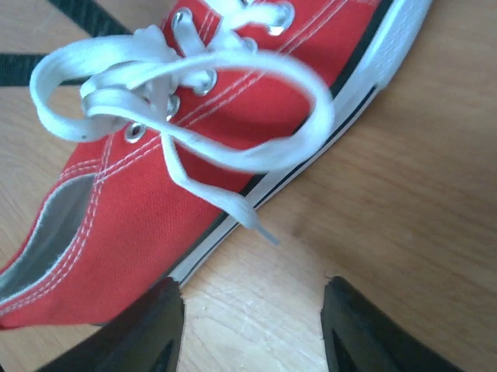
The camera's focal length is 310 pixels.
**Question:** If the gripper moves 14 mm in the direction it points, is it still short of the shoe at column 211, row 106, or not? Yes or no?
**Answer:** Yes

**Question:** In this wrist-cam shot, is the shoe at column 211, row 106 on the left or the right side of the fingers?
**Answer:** In this image, the shoe at column 211, row 106 sits on the gripper's left.

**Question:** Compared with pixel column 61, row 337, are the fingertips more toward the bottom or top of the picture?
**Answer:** The fingertips are nearer the top of the picture than pixel column 61, row 337.

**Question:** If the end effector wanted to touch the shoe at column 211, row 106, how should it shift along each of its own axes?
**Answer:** The fingertips will meet the shoe at column 211, row 106 after a gripper-frame move of 14 mm to the left, 52 mm up and 31 mm forward.

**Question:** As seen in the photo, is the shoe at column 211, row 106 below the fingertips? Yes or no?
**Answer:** No.

